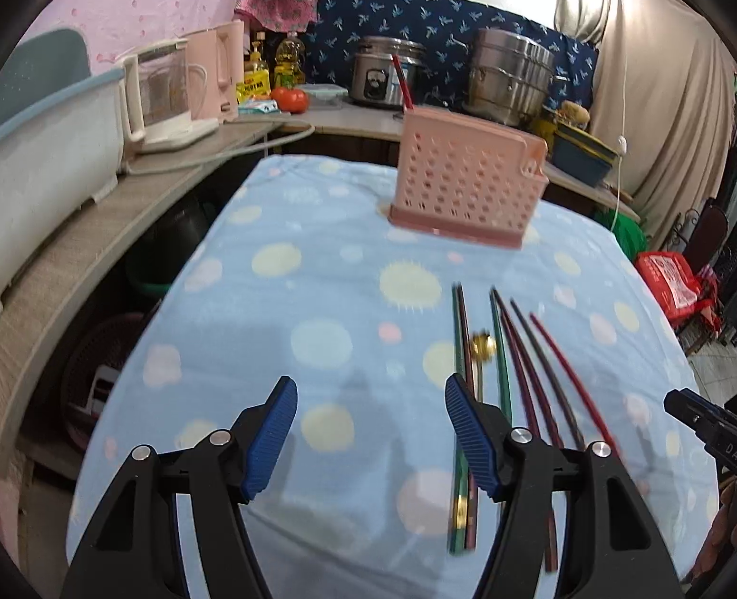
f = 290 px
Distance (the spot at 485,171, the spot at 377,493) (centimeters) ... 32.0
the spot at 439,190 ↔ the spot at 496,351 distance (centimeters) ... 19.2
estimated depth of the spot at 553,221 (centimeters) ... 43.9
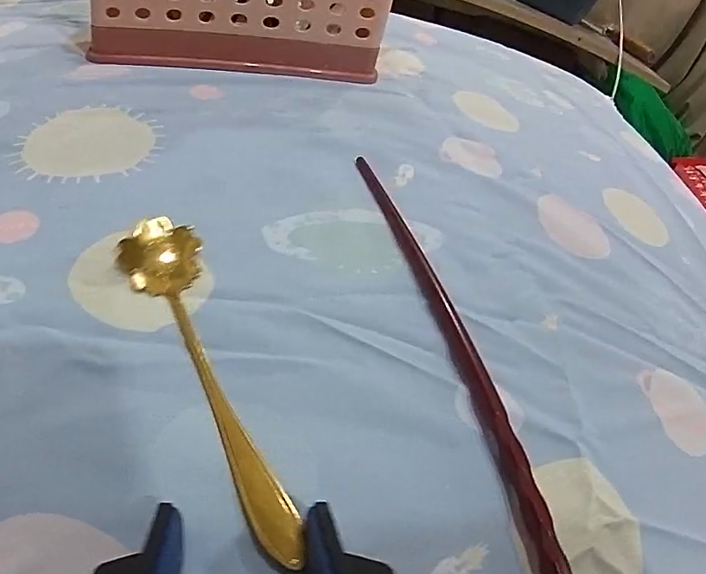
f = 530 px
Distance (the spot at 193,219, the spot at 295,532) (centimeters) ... 12.1
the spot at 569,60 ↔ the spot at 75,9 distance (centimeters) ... 77.4
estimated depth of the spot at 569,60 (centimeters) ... 81.8
